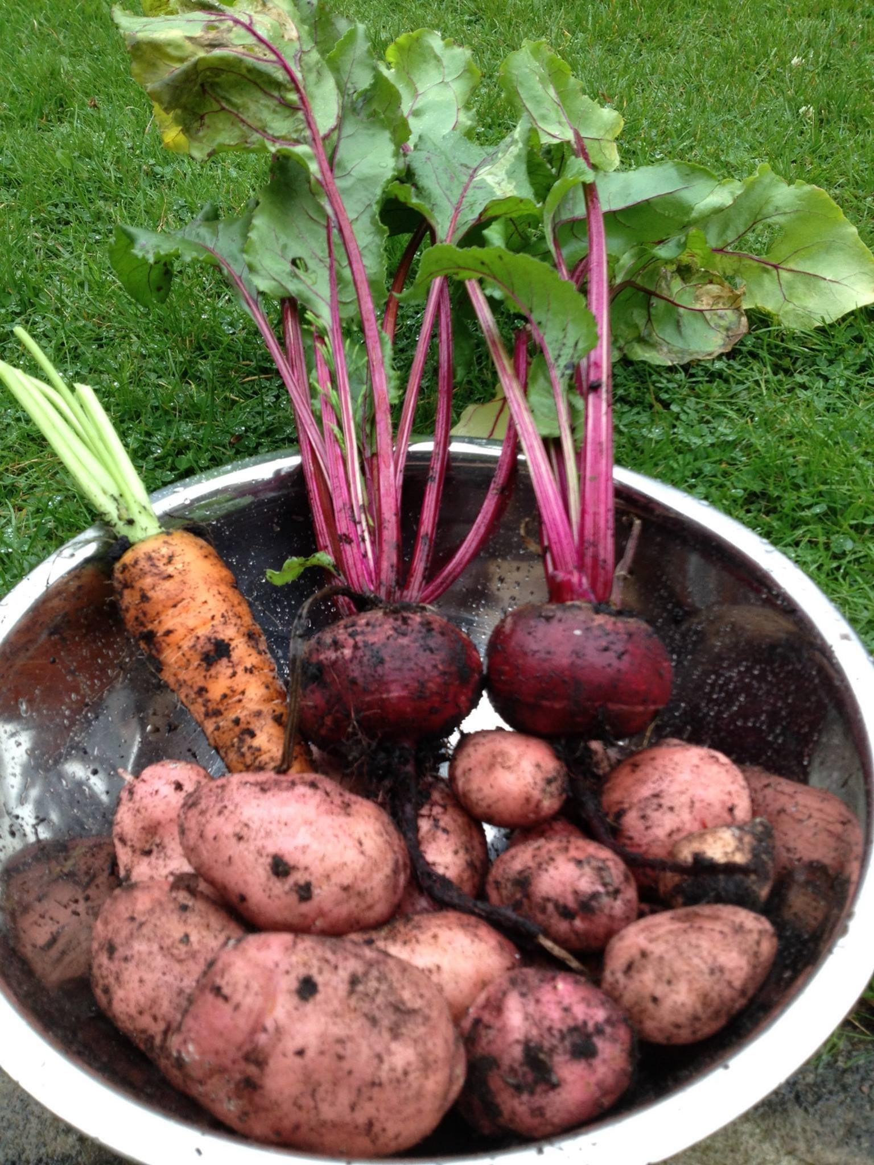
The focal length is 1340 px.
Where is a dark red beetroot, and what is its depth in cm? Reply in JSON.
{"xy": [576, 670], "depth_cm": 51.7}
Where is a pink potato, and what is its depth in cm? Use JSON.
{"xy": [318, 1045], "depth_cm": 42.3}
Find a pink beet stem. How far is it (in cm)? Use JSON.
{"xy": [369, 330], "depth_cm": 59.4}
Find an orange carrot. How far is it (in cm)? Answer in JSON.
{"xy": [206, 647], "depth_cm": 58.3}
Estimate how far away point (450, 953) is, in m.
0.47
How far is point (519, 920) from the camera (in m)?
0.48
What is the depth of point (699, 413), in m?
0.78
